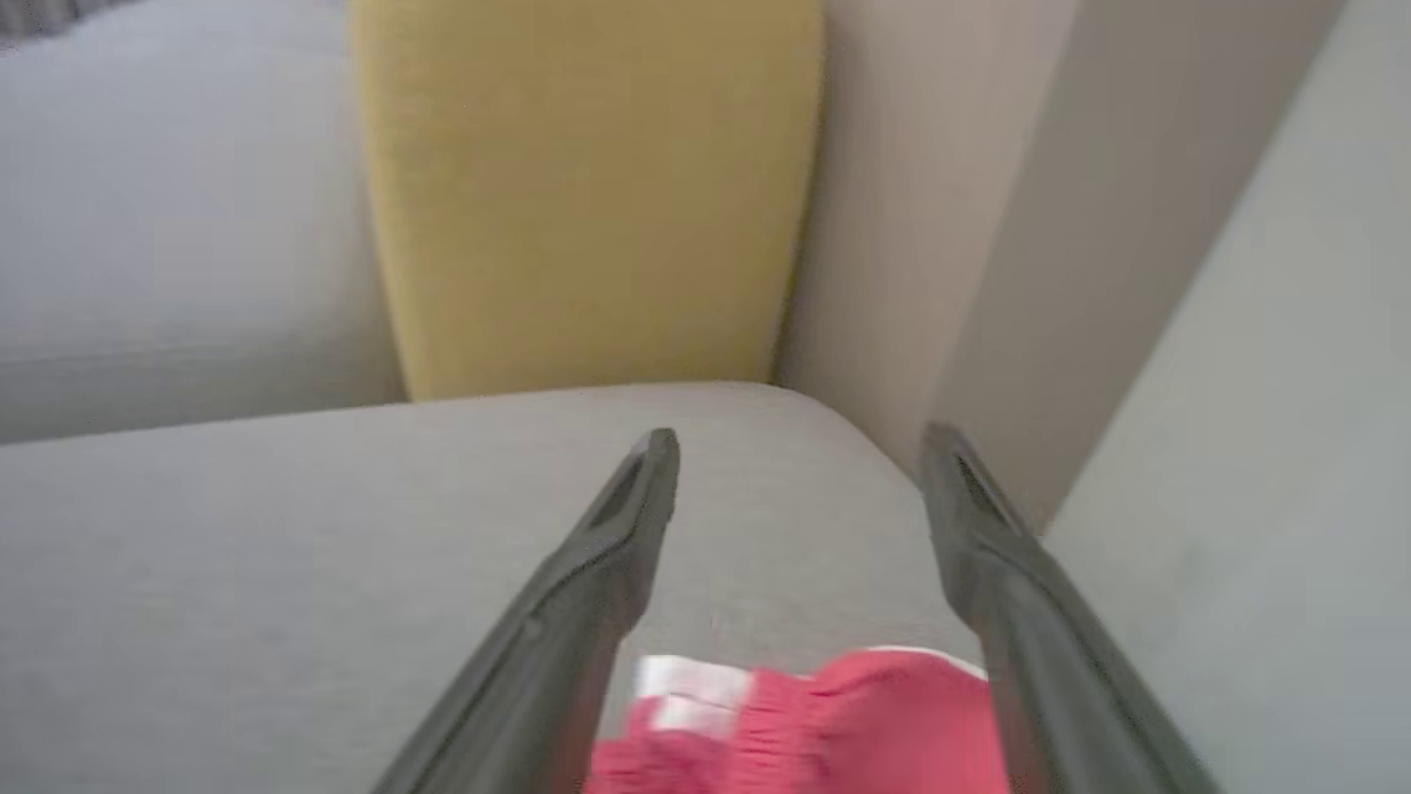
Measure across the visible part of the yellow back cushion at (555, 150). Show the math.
Physical size ≈ 29.8 cm
Edges: (365, 150), (816, 150)
Apparent size = 816 − 365 = 451 px
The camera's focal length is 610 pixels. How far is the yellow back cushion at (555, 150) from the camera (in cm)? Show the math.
Distance from the camera = focal length × physical size / apparent size = 610 × 29.8 / 451 = 40.3 cm
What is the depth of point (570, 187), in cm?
39.4
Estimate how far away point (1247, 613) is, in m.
0.498
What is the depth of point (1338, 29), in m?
0.406
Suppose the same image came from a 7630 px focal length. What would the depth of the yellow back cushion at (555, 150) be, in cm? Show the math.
Distance from the camera = focal length × physical size / apparent size = 7630 × 29.8 / 451 = 504.2 cm
